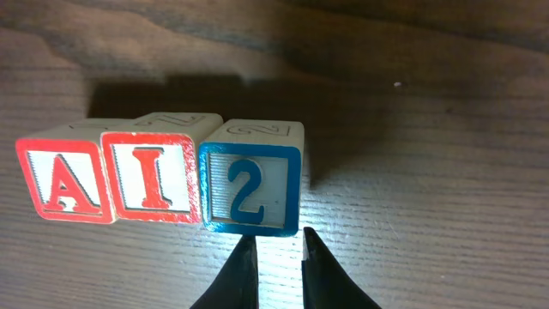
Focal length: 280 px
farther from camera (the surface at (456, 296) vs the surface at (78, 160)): surface at (456, 296)
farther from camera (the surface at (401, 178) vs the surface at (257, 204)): surface at (401, 178)
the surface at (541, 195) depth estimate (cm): 9.9
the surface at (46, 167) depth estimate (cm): 8.8
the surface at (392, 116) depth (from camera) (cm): 9.7
